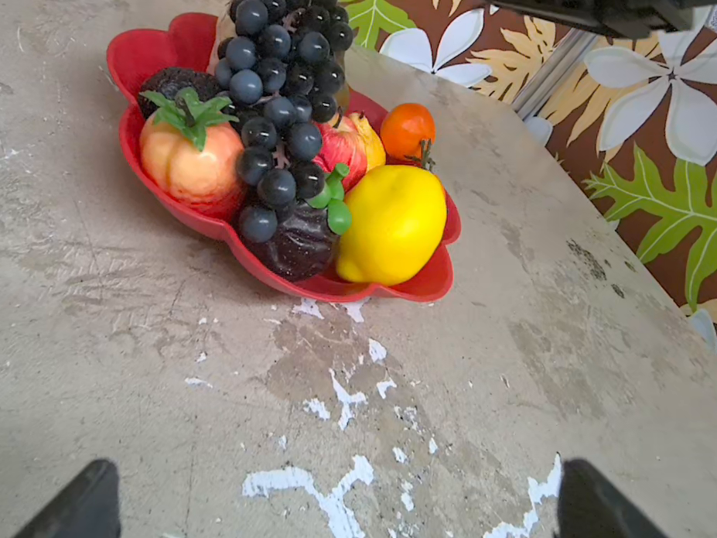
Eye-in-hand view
The point at (8,245) lies at roughly 9.3 in from the camera.
The distance from the point at (8,245) to the point at (68,367) is 2.5 in.
The camera sees the point at (78,24) at a depth of 14.2 in.
Depth-wise, of the point at (353,492) and the point at (646,66), the nearer is the point at (353,492).
Between the point at (68,367) and the point at (574,437), the one that comes first in depth is the point at (68,367).
The Euclidean distance from the point at (646,66) to the point at (78,24) measures 31.3 in.
The point at (511,361) lies at roughly 16.0 in from the camera.
